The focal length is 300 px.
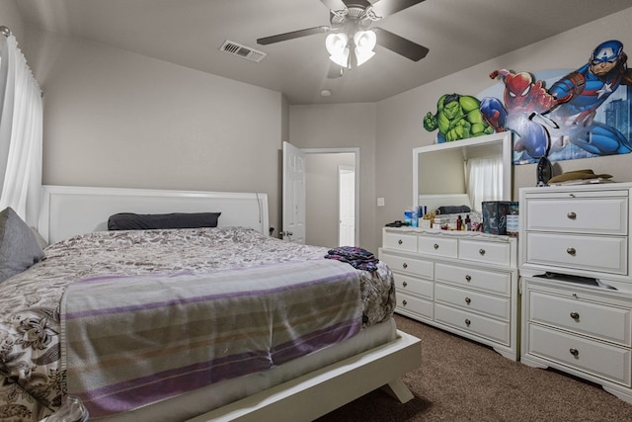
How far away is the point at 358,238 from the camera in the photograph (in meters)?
4.32

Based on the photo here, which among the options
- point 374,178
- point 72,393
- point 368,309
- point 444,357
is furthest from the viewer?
point 374,178

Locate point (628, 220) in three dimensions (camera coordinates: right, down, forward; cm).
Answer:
(185, 6, 179)

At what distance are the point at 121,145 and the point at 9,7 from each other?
1.16 meters

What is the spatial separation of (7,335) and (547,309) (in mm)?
2810

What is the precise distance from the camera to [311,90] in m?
3.79

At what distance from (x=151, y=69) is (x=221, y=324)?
297 cm

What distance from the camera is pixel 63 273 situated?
1413 millimetres

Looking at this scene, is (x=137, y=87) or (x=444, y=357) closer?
(x=444, y=357)

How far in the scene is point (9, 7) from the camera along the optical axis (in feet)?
6.92

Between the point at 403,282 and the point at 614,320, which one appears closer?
the point at 614,320

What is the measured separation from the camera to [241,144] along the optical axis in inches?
142

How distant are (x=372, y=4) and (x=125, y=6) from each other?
1.85 metres

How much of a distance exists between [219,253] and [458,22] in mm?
2542

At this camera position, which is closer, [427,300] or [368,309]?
[368,309]

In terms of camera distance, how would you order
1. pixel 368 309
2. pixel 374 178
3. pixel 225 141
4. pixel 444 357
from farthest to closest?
pixel 374 178, pixel 225 141, pixel 444 357, pixel 368 309

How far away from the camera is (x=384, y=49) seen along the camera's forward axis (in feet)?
9.18

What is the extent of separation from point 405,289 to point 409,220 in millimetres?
768

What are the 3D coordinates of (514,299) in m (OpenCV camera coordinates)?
(1.52, 0.68, 2.31)

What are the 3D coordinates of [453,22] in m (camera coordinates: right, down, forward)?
(1.09, -1.49, 2.38)

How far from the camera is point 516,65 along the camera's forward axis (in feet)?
9.09

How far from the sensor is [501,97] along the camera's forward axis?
288cm

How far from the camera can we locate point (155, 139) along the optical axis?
10.1ft
